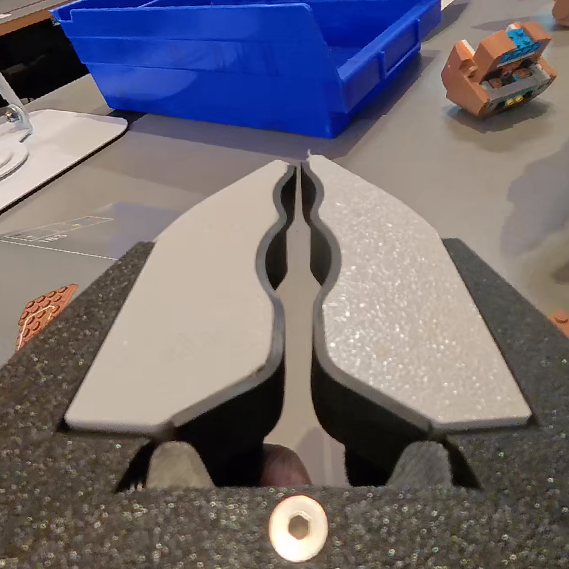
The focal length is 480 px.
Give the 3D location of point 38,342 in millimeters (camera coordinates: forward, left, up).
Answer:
(79, 38, -8)

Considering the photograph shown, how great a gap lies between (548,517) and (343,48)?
511 millimetres

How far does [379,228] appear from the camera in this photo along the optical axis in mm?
97

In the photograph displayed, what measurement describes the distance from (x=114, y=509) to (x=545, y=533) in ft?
0.148

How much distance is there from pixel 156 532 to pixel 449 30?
552 millimetres

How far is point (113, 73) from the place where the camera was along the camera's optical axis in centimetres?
42.6

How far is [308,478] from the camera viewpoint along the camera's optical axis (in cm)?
18.0

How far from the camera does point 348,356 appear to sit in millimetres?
75

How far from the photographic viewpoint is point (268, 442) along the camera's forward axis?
0.636 ft

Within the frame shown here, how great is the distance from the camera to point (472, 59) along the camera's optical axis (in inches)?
11.94

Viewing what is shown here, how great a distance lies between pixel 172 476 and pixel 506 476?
0.040 meters

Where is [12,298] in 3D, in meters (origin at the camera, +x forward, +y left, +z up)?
(0.207, 0.111, -0.003)

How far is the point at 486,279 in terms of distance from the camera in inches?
3.39

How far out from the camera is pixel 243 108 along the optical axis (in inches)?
14.65

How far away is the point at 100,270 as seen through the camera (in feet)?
0.701

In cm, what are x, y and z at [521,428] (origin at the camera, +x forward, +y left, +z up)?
(6.7, -3.1, -1.8)
